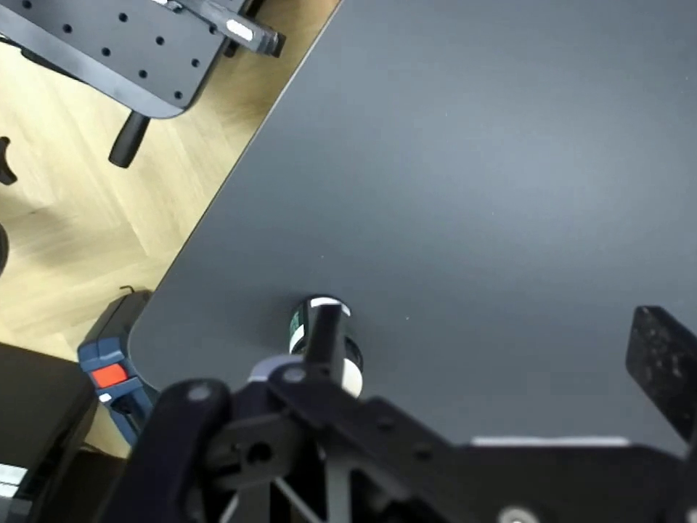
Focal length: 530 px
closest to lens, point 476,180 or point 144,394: Point 476,180
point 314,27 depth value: 1.180 m
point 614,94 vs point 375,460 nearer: Point 375,460
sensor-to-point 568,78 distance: 0.493 m
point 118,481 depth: 0.088 m
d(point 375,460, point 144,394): 1.179 m
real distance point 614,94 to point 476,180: 0.158 m
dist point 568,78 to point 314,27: 0.817 m
